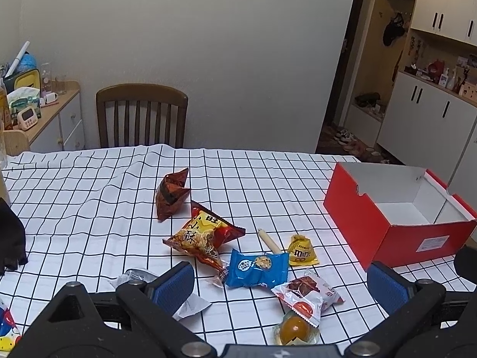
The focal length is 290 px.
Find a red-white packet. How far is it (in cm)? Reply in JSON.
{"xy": [308, 294], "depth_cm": 36.8}
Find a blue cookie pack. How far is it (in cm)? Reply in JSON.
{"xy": [268, 269], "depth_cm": 40.5}
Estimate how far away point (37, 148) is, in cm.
61.8
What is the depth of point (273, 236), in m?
0.52
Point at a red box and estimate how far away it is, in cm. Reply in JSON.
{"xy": [415, 226], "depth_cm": 43.4}
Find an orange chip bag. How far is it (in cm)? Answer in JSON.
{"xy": [206, 231], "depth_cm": 40.4}
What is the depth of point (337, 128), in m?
3.26
